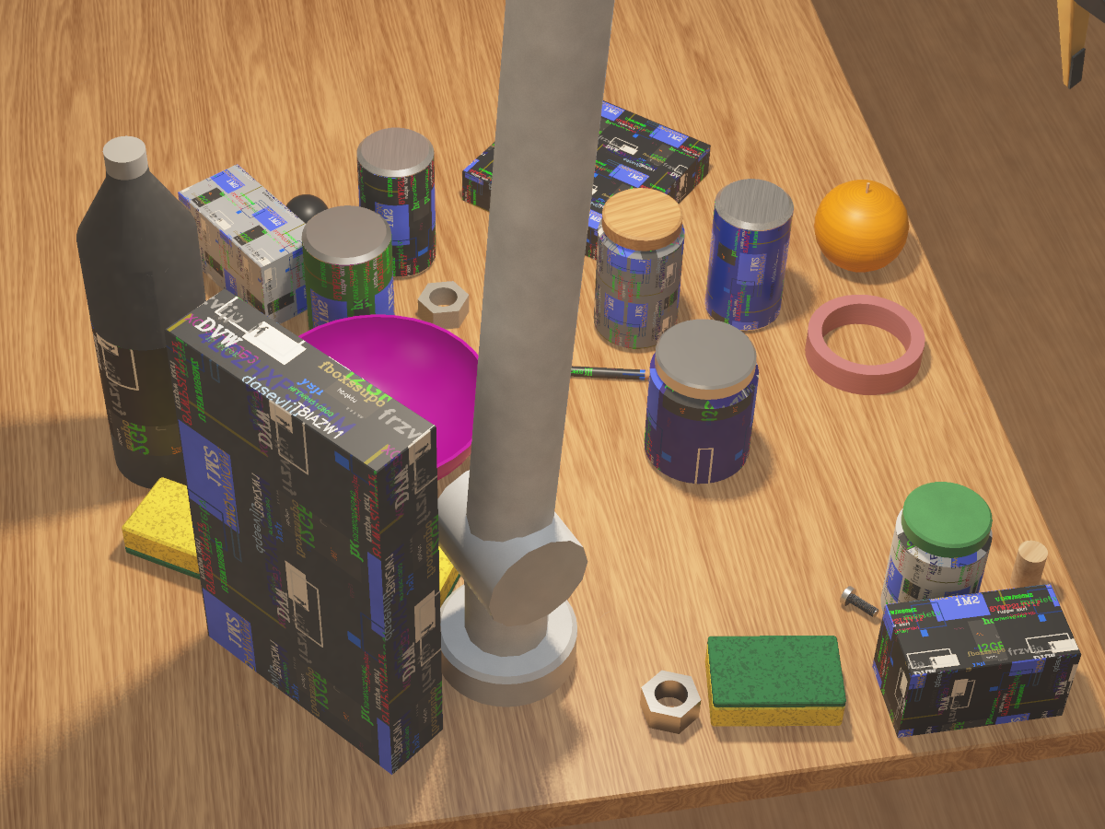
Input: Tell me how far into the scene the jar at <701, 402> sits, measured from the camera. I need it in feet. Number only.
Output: 6
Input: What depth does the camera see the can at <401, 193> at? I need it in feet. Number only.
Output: 6
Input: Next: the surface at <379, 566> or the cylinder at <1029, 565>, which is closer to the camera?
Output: surface at <379, 566>
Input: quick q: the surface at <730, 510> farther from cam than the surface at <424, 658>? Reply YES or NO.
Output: YES
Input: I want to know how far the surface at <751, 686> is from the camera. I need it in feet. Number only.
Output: 5
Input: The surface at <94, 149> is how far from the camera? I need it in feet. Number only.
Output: 7
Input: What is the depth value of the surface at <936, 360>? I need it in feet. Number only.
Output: 6
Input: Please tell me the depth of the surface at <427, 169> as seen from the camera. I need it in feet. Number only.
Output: 6
